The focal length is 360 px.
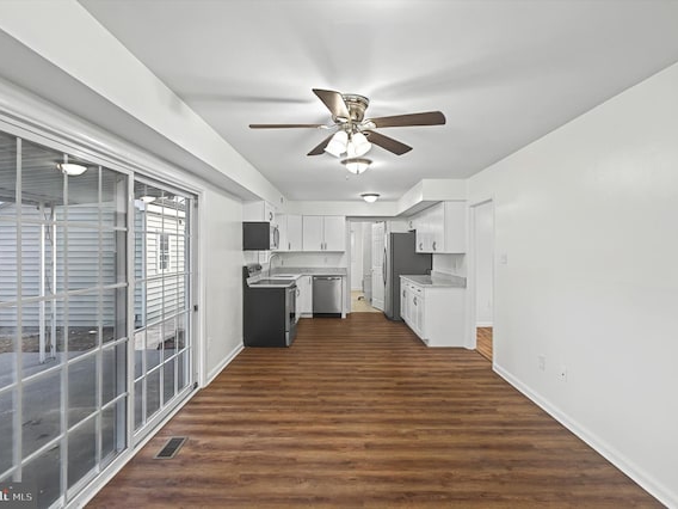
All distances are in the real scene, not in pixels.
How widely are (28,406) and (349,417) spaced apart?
2.17 meters

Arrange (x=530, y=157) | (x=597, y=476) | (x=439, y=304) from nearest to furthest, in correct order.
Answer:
(x=597, y=476)
(x=530, y=157)
(x=439, y=304)

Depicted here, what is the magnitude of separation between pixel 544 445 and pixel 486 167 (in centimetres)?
315

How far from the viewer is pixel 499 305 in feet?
13.8

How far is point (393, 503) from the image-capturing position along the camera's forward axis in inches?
80.6

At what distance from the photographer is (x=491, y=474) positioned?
231 centimetres

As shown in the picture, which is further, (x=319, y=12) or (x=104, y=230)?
(x=104, y=230)

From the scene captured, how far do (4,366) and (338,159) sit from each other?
3397mm

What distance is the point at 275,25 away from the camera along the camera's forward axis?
1681mm

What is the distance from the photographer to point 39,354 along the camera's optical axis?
5.84ft

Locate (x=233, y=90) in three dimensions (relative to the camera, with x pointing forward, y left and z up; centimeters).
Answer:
(235, 68, 106)

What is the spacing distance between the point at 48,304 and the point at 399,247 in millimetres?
6114

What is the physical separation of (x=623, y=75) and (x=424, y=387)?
3010 millimetres

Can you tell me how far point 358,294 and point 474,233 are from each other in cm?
658

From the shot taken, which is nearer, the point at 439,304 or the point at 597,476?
the point at 597,476

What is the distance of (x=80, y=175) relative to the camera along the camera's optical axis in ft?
6.80

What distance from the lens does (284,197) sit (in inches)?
287

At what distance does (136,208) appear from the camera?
266 centimetres

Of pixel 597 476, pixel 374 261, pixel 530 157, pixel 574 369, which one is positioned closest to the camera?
pixel 597 476

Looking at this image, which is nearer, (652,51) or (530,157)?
(652,51)

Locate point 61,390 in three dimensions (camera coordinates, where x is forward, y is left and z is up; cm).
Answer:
(192, 147, -72)

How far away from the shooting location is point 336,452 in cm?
255

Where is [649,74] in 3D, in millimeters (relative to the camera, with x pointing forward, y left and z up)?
(2149, -1828, 1056)
